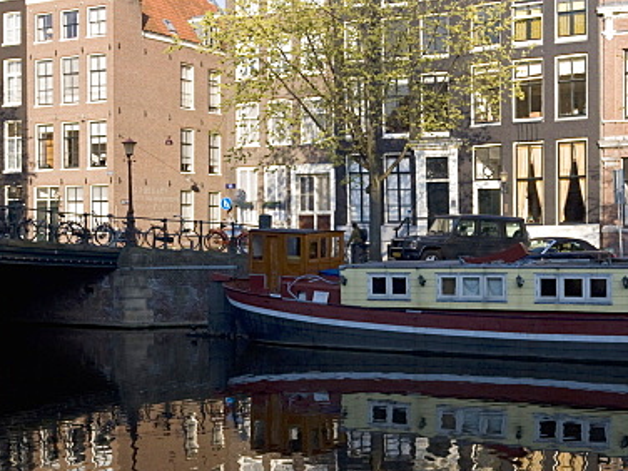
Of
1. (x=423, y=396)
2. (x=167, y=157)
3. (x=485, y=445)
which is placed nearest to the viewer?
(x=485, y=445)

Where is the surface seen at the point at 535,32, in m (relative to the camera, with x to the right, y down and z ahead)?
(9.24, -8.45, 46.52)

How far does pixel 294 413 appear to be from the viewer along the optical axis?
921 inches

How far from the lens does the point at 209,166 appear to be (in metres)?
60.2

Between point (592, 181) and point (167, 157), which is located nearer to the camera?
point (592, 181)

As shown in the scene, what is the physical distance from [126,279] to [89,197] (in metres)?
14.3

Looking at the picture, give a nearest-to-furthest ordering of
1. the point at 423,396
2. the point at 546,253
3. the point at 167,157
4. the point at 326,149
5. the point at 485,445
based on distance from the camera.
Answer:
1. the point at 485,445
2. the point at 423,396
3. the point at 546,253
4. the point at 326,149
5. the point at 167,157

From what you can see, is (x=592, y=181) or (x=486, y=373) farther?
(x=592, y=181)

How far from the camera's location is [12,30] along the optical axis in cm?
5736

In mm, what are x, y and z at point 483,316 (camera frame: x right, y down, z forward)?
(4826, 2302, 31564)

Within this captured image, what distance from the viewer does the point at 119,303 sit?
42.5 m

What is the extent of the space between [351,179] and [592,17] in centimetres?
1246

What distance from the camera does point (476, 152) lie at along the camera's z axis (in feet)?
156

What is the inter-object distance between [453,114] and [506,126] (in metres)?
7.91

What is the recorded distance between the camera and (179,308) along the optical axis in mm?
42576

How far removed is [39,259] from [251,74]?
1006 centimetres

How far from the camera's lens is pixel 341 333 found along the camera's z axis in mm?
34115

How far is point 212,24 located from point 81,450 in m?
24.4

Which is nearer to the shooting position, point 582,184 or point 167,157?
point 582,184

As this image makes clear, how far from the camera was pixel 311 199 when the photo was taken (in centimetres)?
5179

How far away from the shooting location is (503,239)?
38117 millimetres

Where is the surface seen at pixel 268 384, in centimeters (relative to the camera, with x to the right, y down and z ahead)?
(-114, 376, 2815)

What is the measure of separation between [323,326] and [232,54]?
1230cm
